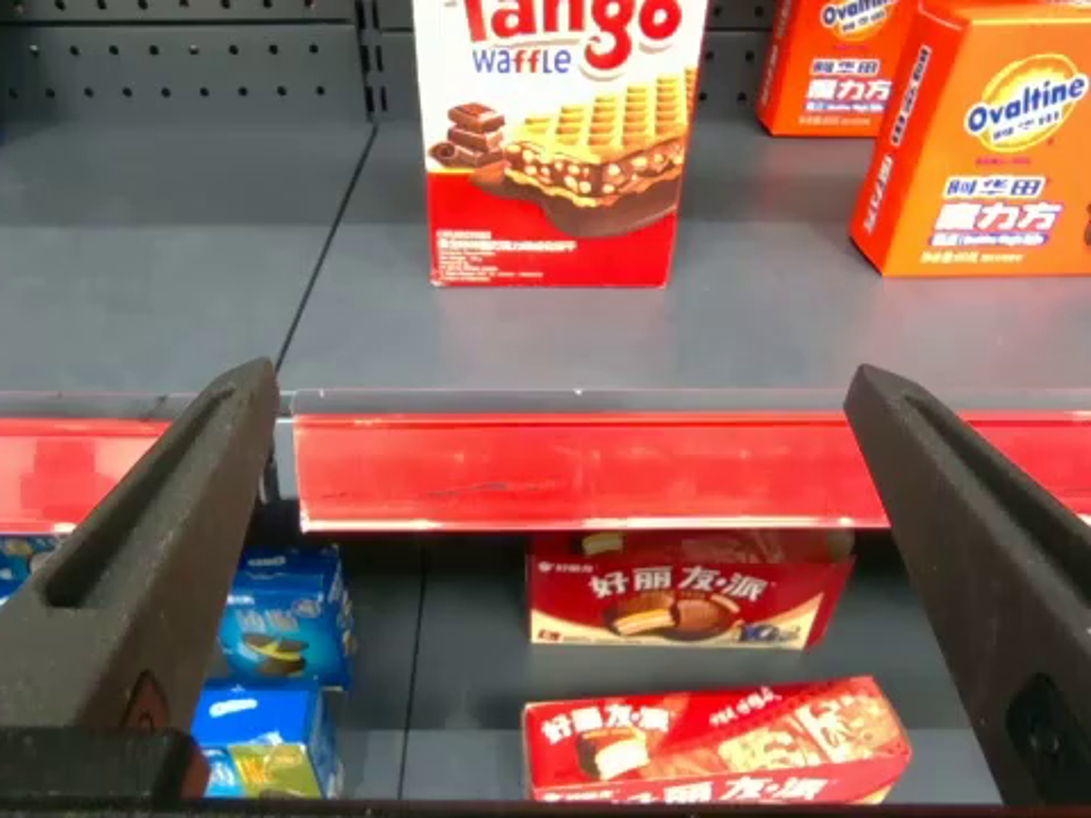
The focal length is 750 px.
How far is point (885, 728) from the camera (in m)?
0.465
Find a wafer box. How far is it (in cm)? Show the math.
Location: (564, 137)
Edges: (423, 143), (689, 143)
Size in the image = 689 - 423 = 266 px
Actual size ≈ 9.9 cm
Distance = focal length * actual size / size in the image = 750 * 9.9 / 266 = 27.9 cm
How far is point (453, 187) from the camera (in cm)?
28.4
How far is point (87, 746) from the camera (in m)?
0.061
